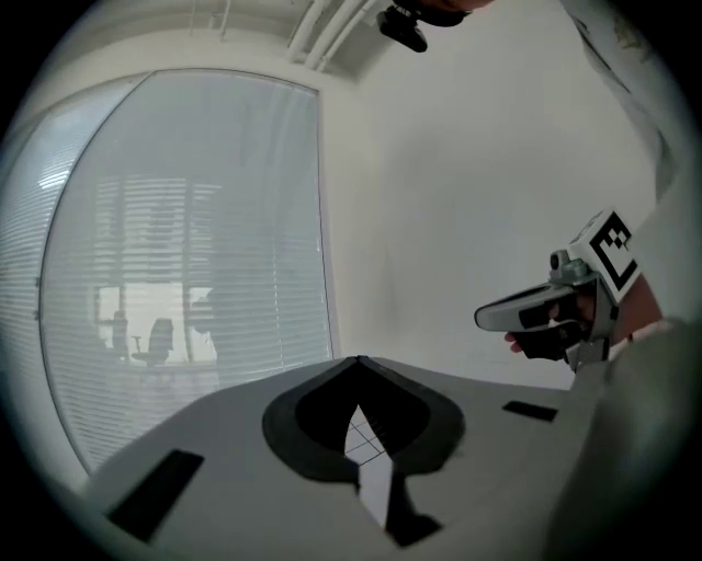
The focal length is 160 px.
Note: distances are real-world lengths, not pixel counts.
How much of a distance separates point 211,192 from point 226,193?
0.152 feet

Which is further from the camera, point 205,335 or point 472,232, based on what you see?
point 472,232

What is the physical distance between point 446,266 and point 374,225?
0.334 metres

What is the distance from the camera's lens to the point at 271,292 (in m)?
0.421

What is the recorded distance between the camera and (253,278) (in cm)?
40.1

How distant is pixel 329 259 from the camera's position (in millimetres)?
530

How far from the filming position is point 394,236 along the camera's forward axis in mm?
667

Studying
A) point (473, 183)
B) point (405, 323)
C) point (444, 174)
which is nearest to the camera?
point (473, 183)

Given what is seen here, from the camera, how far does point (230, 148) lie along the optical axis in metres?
0.392

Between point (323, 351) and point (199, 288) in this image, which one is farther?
point (323, 351)

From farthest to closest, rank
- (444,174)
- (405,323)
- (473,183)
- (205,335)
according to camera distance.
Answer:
1. (405,323)
2. (444,174)
3. (473,183)
4. (205,335)

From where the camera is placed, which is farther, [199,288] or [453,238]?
[453,238]

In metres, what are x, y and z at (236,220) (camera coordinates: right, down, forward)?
(-0.323, -0.163, 0.393)

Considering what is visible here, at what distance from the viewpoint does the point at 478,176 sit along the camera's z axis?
36.7cm

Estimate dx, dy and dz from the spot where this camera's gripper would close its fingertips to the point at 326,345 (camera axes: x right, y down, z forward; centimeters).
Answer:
(-8.5, 15.0, 36.6)

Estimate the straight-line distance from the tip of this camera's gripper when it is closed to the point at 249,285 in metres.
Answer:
0.397

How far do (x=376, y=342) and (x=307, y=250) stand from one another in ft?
1.304

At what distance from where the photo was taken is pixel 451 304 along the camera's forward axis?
462 mm

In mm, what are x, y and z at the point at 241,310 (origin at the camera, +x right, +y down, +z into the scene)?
(-281, 82, 373)

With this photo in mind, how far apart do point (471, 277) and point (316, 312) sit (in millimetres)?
462

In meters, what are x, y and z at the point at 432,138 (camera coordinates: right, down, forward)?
(0.303, -0.527, 0.471)

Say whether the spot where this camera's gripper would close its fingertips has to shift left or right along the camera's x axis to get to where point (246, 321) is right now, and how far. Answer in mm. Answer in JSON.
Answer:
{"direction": "left", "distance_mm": 278}

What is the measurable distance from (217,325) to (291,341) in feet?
0.642

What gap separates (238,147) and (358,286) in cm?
64.8

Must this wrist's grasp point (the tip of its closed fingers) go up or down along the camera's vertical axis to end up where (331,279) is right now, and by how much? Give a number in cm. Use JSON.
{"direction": "up", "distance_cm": 5.0}

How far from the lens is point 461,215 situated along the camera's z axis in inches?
16.81

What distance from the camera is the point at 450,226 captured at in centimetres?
46.0
